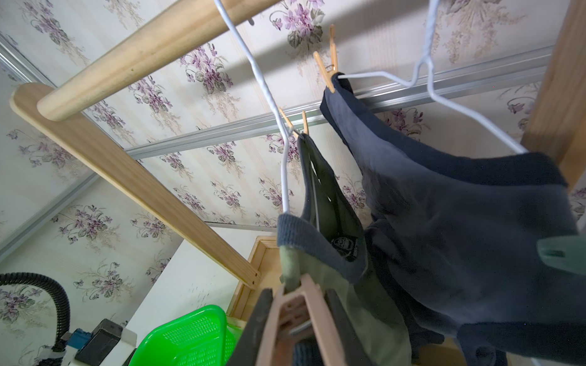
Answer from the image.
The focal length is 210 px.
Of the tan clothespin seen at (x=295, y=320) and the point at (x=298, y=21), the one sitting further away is the point at (x=298, y=21).
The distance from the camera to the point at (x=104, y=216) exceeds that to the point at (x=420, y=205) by 54.1 cm.
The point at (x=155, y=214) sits 39.4 cm from the camera.
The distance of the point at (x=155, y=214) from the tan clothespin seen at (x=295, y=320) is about 40.8 cm.
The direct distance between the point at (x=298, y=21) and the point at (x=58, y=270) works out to 91.0 cm.
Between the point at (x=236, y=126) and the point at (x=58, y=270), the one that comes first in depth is the point at (x=236, y=126).
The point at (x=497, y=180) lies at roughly 12.1 cm from the camera.
